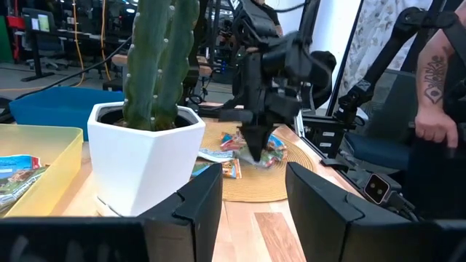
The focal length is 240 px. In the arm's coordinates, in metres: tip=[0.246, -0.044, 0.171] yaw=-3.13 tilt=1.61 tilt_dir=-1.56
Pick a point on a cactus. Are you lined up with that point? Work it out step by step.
Cactus: pixel (165, 18)
Going straight down, the gripper lands: below the image
Error right in the image ≈ -0.094 m
Error up in the image ≈ 0.168 m
Image right, in the arm's axes = (cos(yaw), sin(yaw)) = (cos(-3.13), sin(-3.13)) = (-1.000, -0.012)
Image up, in the arm's axes = (-sin(yaw), cos(yaw)) = (0.012, -1.000)
Move = error right · image right + error up · image up = -0.094 · (-1.000, -0.012) + 0.168 · (0.012, -1.000) = (0.096, -0.167) m
New position = tip + move = (0.246, -0.044) + (0.096, -0.167) = (0.342, -0.211) m
Length of the move = √(0.096² + (-0.167)²) = 0.193 m
Lined up (within 0.02 m)? 0.193 ≥ 0.02, so no
